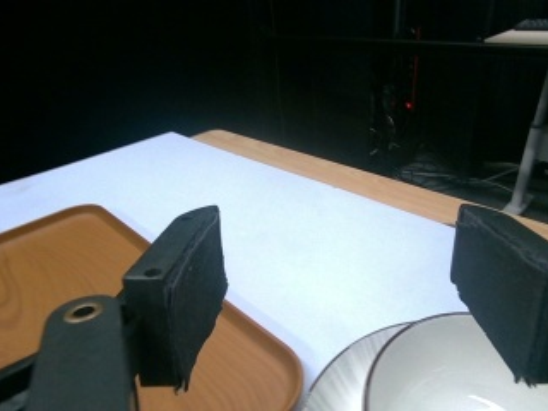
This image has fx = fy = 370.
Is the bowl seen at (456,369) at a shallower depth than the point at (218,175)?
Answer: Yes
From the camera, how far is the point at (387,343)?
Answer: 17.8 cm
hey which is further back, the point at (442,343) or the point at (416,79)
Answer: The point at (416,79)
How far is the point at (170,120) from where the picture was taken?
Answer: 125.3 cm
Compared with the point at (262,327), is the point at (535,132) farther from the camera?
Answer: Yes
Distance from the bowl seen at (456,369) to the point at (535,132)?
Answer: 154.0 cm
